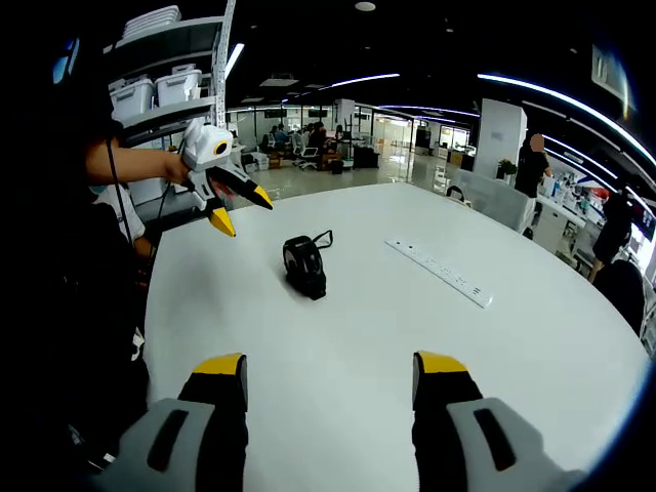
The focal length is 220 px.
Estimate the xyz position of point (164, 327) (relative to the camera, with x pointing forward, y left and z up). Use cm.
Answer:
(27.6, 28.9, -12.9)

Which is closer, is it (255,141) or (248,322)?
(248,322)

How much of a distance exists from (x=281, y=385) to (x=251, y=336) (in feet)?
0.305

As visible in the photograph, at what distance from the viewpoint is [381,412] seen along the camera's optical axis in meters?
0.199

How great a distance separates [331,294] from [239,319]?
0.536 feet

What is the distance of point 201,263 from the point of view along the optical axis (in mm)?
437

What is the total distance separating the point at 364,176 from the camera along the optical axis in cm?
414.0

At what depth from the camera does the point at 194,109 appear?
0.780 m

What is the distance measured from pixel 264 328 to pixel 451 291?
1.146 feet

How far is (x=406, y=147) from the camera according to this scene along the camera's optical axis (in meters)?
5.309

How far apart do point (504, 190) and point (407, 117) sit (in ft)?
18.427

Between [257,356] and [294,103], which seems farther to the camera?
[294,103]

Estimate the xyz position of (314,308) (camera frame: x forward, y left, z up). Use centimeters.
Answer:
(34.6, 2.9, -9.0)

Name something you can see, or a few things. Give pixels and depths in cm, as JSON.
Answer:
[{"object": "tape measure", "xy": [304, 264], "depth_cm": 34.3}]

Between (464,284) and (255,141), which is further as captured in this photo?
(255,141)

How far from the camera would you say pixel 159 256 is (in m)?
0.454

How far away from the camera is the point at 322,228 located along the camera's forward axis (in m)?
0.596

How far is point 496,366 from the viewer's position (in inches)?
8.93
